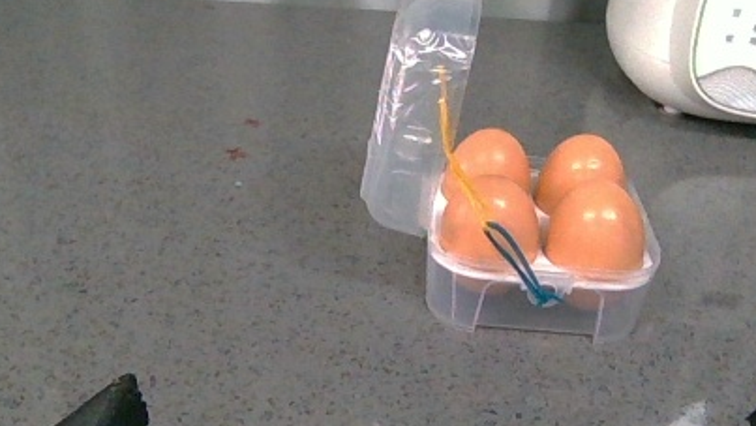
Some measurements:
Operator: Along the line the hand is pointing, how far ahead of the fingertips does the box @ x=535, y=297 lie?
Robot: 17.6 cm
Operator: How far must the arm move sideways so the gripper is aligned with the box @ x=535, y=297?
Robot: Right 5.3 cm
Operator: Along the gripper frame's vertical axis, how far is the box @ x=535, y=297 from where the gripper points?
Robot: Down 10.1 cm
